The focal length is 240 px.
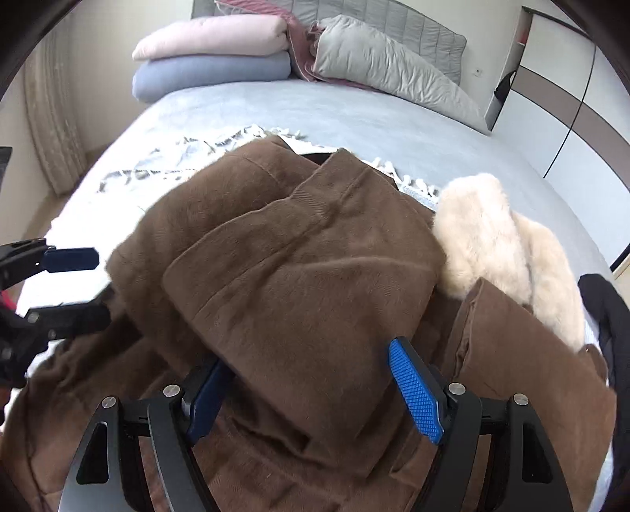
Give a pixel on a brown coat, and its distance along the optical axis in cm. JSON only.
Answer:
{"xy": [299, 275], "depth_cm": 10.2}

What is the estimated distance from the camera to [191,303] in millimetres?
84

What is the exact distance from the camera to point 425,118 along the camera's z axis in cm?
63.7

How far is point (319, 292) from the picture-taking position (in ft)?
0.339

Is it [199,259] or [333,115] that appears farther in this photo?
[333,115]

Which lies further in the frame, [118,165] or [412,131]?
[412,131]

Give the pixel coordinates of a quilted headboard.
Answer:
[408,27]

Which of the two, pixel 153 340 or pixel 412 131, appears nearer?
pixel 153 340

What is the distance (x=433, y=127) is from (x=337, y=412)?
30.72 inches

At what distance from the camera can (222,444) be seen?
9.1cm

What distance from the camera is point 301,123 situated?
1.268ft

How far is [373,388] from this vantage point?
3.99 inches

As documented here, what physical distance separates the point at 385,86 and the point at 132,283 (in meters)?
1.010

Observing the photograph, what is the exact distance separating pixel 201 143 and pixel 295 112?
0.246 meters

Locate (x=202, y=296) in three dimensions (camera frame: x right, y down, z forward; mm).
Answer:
(-43, 9, 86)

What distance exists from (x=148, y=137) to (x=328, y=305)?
1.469 feet

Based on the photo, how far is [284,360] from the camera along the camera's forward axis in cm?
8.9

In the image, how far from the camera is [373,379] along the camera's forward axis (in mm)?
102

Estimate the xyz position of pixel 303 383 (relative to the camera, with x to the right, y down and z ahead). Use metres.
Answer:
(-0.004, 0.043, 0.089)
